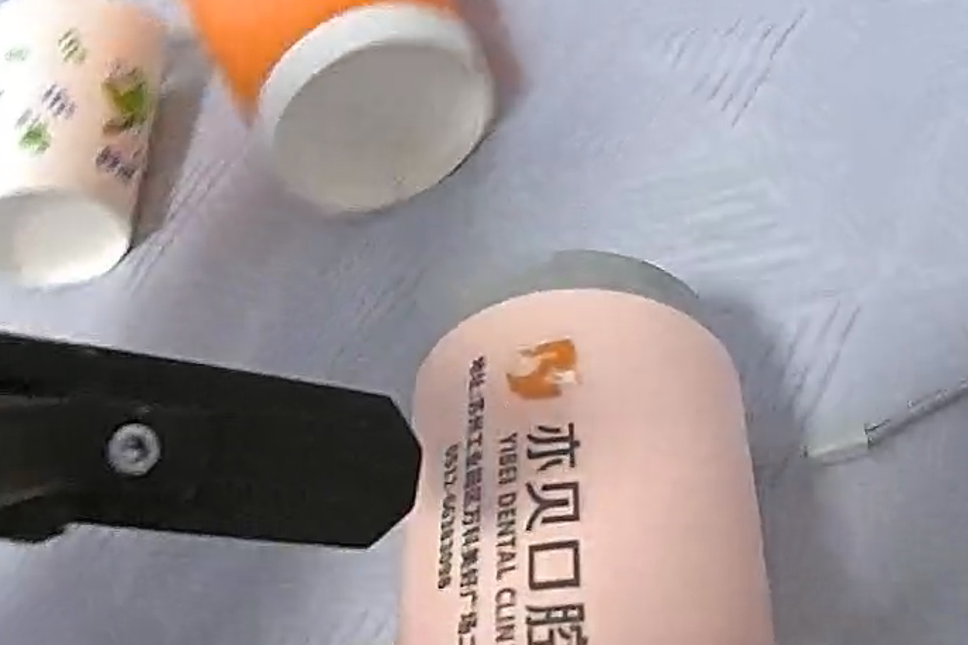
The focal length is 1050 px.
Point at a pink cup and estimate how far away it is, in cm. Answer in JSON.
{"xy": [584, 594], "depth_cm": 12.8}
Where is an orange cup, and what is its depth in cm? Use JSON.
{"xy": [330, 2], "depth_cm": 24.3}
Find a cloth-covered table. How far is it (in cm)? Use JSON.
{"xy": [878, 58], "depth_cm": 26.3}
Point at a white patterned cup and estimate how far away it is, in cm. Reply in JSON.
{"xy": [62, 143], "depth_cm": 27.8}
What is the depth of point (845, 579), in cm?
20.6
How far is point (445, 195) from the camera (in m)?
0.283
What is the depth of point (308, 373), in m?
0.269
